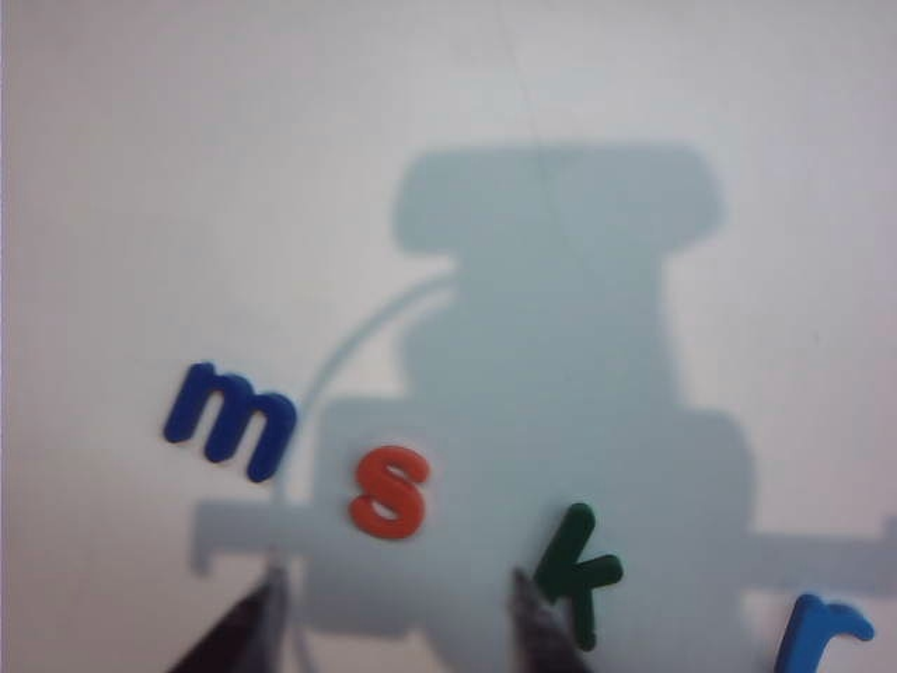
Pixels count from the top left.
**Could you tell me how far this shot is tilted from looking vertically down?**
8°

